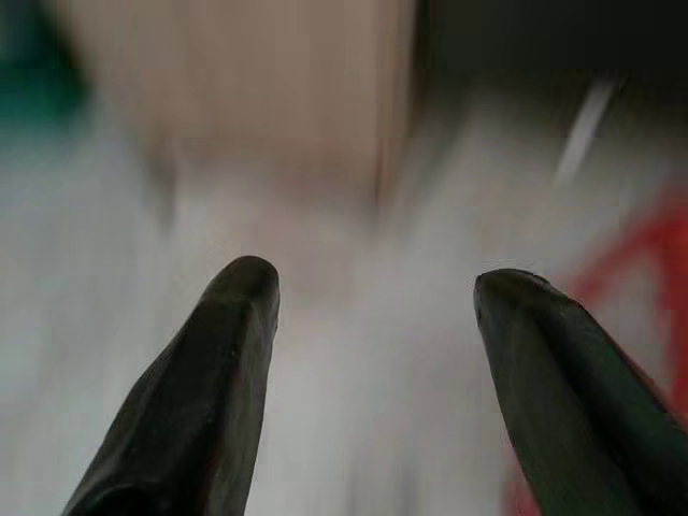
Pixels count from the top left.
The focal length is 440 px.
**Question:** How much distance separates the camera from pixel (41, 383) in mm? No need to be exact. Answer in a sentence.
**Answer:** Pixel (41, 383) has a depth from the camera of 802 millimeters.

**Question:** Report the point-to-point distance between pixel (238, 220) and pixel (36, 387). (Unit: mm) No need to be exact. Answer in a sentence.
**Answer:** The straight-line distance between pixel (238, 220) and pixel (36, 387) is 486 millimeters.

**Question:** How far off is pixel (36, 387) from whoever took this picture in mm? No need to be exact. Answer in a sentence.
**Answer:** Relative to the camera, pixel (36, 387) sits at a depth of 800 millimeters.

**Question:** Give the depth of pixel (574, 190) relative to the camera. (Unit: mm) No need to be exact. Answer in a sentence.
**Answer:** In camera coordinates, pixel (574, 190) has a depth of 930 millimeters.

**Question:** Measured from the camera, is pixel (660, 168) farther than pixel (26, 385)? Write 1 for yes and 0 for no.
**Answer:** 1

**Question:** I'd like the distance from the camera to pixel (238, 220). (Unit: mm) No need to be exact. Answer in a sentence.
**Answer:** From where the picture was taken, pixel (238, 220) is about 921 millimeters away.

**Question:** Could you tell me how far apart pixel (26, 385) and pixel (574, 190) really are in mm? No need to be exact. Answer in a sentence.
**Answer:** From pixel (26, 385) to pixel (574, 190) it is 1154 millimeters.

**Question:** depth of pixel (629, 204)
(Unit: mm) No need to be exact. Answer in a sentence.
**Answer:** Looking through the camera, pixel (629, 204) is about 906 millimeters away.

